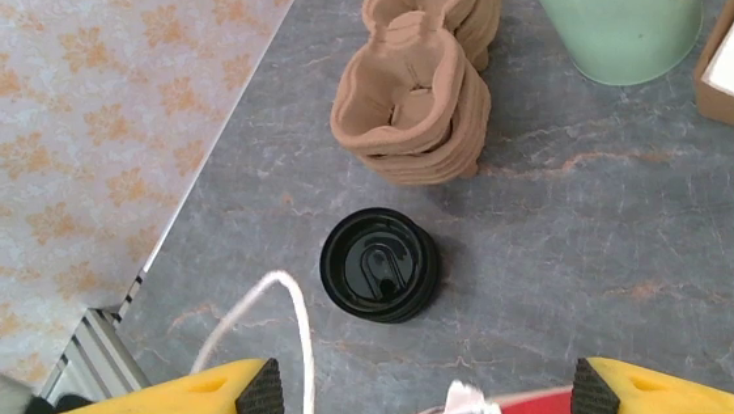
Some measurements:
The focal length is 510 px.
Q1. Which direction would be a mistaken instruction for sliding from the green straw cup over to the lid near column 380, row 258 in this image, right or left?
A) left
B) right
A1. B

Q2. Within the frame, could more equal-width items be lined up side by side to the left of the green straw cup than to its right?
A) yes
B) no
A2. A

